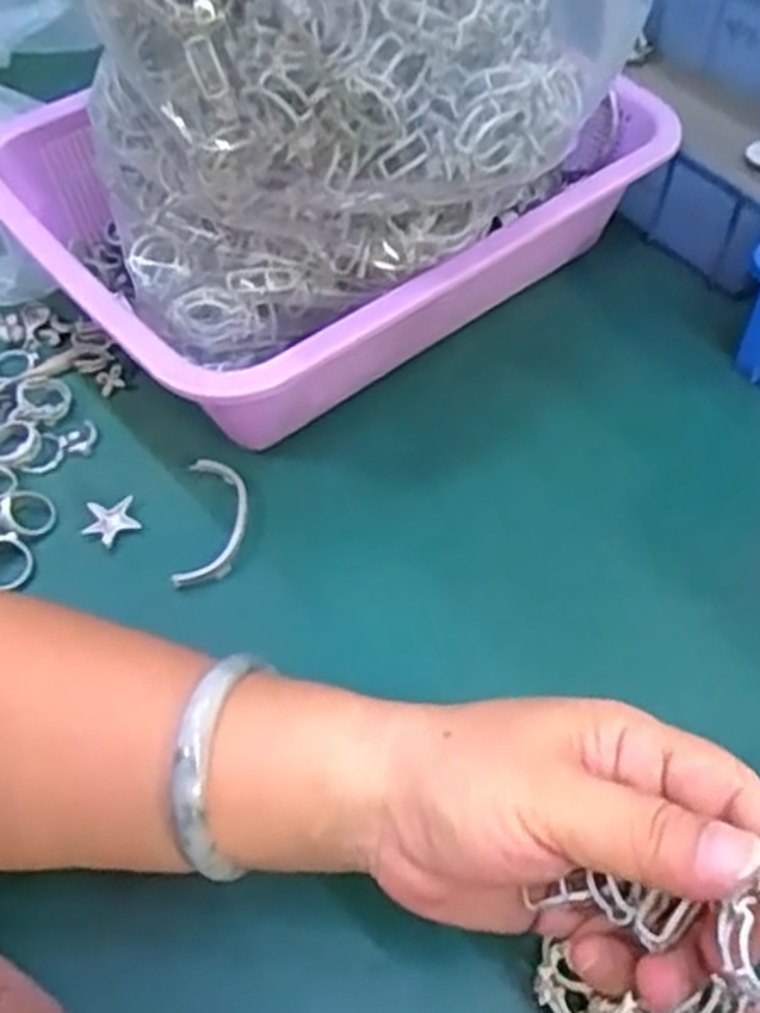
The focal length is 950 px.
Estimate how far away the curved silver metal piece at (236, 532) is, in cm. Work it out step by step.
Edges: (217, 460), (196, 587)
True size ~ 5.7 cm
Size in the image = sqrt((217 - 196)**2 + (587 - 460)**2) = 129 px
Depth = focal length * true size / size in the image = 950 * 5.7 / 129 = 42.0 cm
